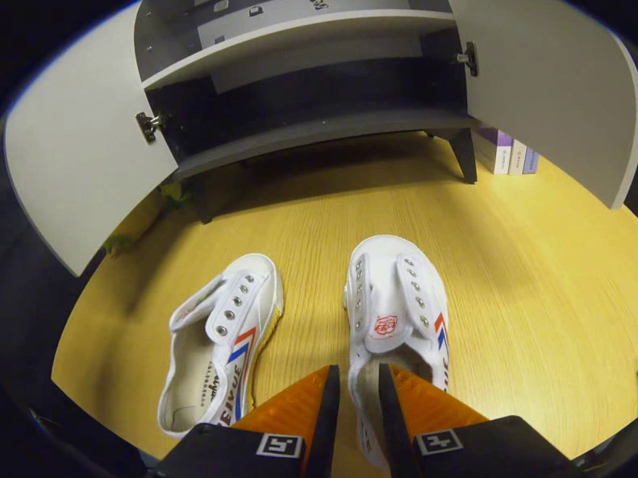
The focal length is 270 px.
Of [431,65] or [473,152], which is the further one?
[431,65]

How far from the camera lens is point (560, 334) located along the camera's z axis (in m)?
0.15

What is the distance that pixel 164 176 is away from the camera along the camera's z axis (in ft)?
1.12

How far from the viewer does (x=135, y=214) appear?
44.6 cm

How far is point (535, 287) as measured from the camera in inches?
7.77

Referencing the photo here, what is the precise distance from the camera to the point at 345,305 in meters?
0.24

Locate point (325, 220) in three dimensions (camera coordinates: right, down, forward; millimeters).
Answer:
(9, -31, 376)

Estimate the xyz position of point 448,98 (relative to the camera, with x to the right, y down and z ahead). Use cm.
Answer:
(21.5, -28.8, 35.2)

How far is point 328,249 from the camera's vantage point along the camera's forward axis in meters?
0.33

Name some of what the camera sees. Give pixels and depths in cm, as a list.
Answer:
- open shoe cabinet (308,131): 33.8 cm
- wooden floor (518,280): 21.1 cm

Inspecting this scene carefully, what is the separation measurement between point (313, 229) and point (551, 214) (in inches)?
14.20

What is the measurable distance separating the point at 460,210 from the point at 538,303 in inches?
7.12

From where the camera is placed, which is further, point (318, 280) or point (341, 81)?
point (341, 81)

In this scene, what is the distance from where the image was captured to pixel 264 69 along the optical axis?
466mm

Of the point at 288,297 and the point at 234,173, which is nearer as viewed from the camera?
the point at 288,297

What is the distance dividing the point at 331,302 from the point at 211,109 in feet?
1.79

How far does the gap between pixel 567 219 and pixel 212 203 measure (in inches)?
25.88

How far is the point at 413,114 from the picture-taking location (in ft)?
1.04
